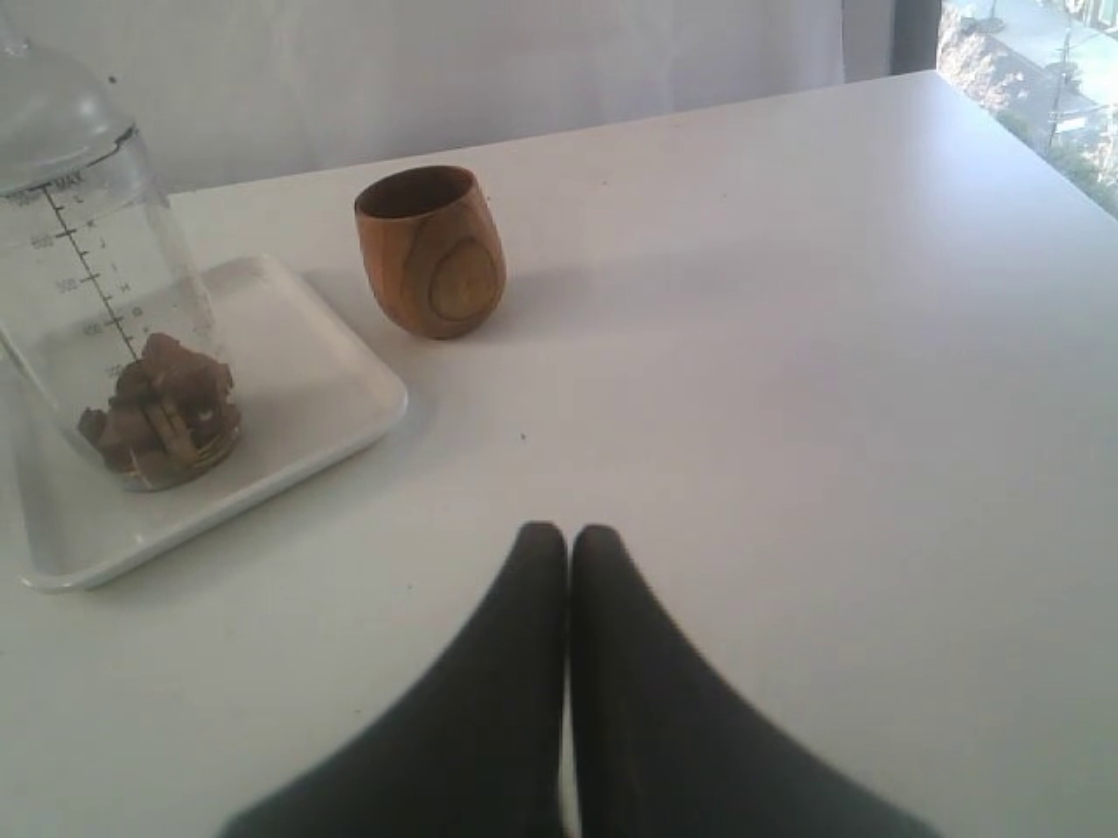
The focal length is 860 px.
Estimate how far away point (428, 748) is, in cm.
6.6
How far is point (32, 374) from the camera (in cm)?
38.1
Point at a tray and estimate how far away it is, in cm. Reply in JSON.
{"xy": [296, 402], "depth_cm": 46.9}
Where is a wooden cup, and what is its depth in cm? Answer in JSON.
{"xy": [432, 248], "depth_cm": 47.0}
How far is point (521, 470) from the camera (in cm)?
39.2
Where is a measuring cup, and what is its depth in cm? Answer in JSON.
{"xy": [105, 295], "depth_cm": 36.7}
